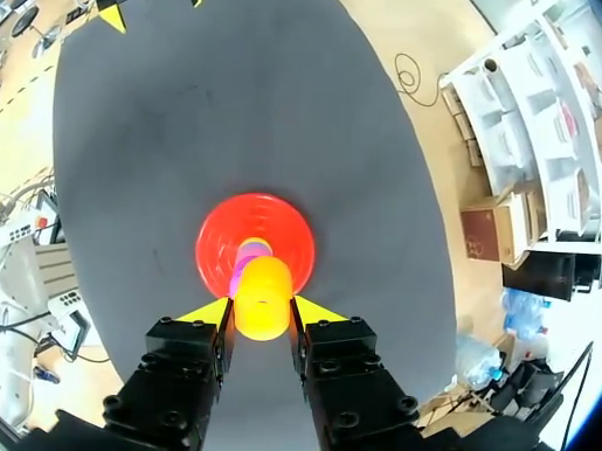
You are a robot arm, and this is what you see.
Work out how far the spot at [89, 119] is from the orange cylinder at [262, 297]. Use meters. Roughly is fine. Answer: 0.47 meters
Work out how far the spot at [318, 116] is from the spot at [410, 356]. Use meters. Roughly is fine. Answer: 0.48 meters
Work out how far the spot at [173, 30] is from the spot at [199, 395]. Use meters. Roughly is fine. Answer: 0.55 meters
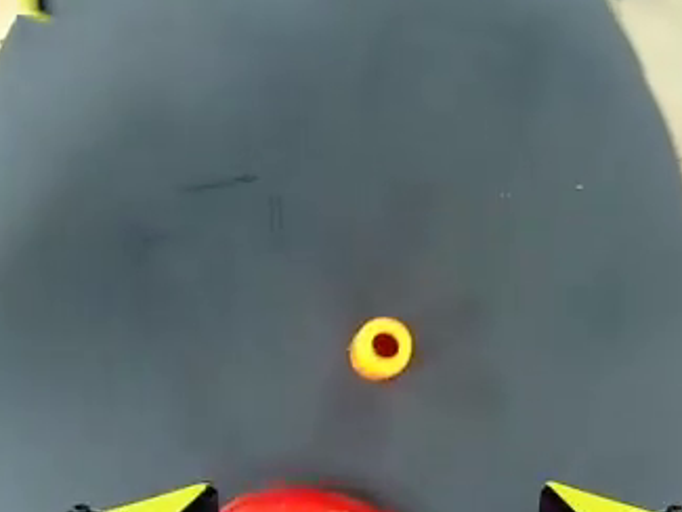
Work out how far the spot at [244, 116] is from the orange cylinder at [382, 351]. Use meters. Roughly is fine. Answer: 0.20 meters
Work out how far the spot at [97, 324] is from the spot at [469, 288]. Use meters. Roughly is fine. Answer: 0.25 meters
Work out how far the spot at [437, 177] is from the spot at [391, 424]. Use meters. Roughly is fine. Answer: 0.16 meters
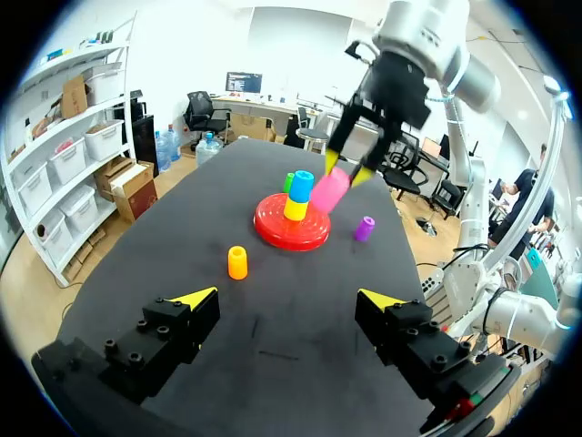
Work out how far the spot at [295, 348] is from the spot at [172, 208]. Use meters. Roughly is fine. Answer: 0.41 meters
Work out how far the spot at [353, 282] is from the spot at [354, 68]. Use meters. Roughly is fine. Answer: 2.93 meters
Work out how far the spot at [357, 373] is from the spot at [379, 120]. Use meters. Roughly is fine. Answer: 0.34 meters
